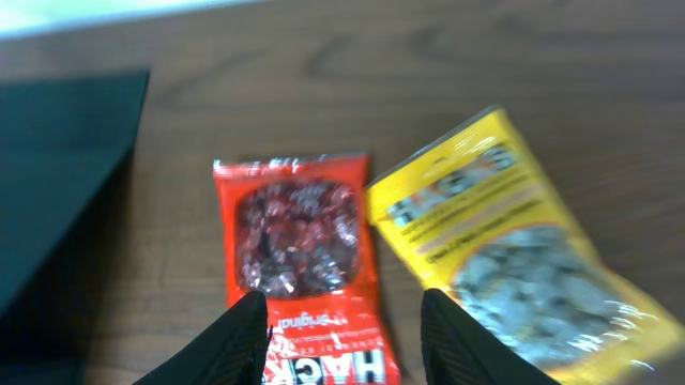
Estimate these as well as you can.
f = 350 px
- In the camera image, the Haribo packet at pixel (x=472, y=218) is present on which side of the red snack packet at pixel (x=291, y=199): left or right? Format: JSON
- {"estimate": "right"}
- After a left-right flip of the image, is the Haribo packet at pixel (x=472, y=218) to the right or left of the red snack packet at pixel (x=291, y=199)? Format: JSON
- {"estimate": "left"}
